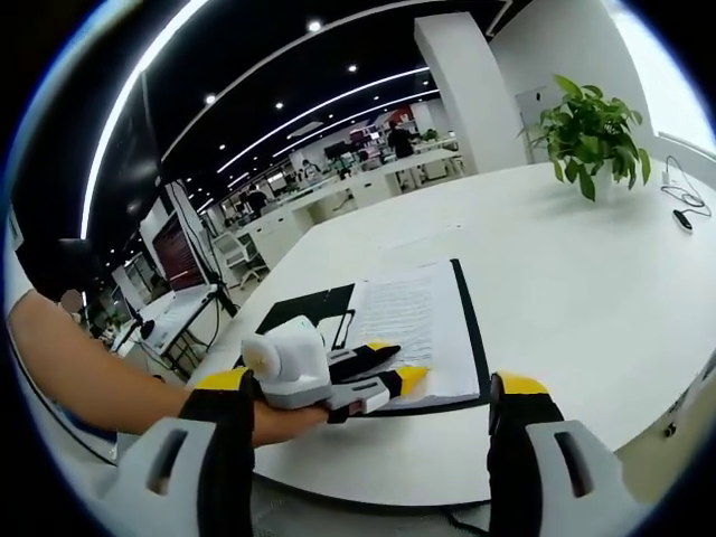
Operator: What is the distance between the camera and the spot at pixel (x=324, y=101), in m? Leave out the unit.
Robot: 4.048
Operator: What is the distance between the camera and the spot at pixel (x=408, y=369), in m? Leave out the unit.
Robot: 0.256
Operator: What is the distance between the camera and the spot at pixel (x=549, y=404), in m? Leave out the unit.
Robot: 0.087
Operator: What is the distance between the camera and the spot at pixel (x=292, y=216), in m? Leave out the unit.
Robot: 2.621
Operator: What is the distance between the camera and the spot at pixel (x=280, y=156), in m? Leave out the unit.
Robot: 5.557
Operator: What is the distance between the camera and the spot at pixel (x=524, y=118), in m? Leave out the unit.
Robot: 2.277
